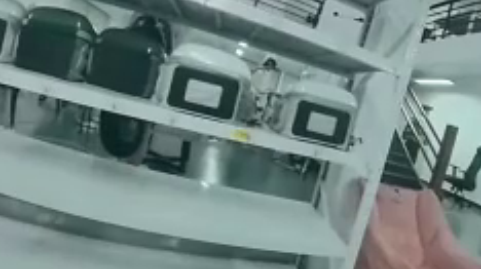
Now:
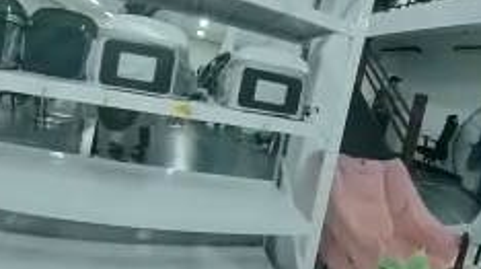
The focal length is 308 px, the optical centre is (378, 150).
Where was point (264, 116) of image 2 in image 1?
[314, 144]
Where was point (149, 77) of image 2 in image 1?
[214, 103]
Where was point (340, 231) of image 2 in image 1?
[373, 255]
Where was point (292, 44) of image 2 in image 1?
[338, 76]
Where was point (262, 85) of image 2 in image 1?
[314, 116]
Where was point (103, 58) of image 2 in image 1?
[173, 82]
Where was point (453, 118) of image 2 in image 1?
out of view
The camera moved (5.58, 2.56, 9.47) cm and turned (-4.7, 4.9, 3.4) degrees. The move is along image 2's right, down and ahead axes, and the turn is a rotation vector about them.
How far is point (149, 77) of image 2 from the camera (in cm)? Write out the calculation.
Same point in image 1: (214, 103)
Lens distortion: too large to triangulate
Estimated depth ≈ 82.9 cm
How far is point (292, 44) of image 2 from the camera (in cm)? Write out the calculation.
Same point in image 1: (338, 76)
Lens distortion: too large to triangulate
Estimated depth ≈ 168.1 cm
